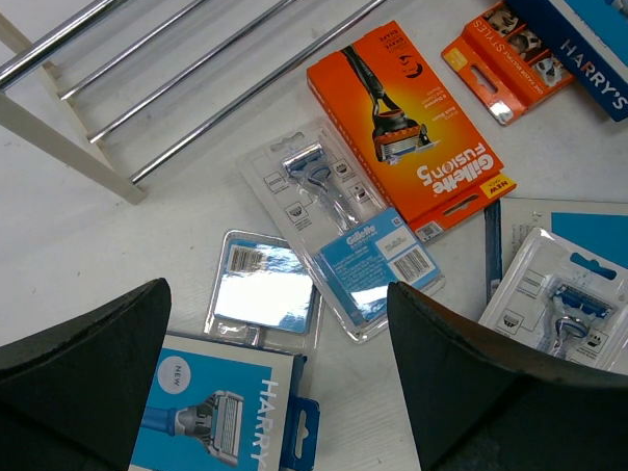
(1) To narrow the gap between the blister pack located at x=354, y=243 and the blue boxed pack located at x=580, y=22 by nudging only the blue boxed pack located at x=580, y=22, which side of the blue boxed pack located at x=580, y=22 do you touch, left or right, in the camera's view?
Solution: Right
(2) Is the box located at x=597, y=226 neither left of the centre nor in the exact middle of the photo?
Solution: Yes
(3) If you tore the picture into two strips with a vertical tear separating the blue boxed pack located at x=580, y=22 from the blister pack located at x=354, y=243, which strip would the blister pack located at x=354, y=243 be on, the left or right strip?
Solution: Left
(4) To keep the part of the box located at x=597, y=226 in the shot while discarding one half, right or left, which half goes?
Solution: Left
